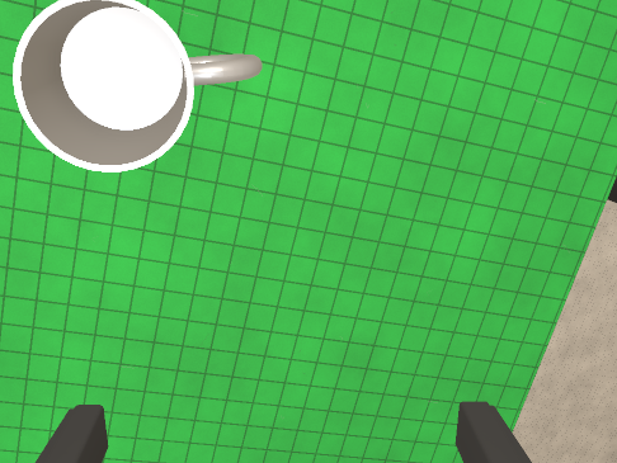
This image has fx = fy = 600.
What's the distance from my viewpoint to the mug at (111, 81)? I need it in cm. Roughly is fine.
35
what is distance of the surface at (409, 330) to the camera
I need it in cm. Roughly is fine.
45
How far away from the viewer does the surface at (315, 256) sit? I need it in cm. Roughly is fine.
42
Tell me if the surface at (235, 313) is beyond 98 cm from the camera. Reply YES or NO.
NO
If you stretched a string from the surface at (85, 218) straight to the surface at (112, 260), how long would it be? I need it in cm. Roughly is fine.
3
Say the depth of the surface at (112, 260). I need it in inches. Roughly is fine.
15
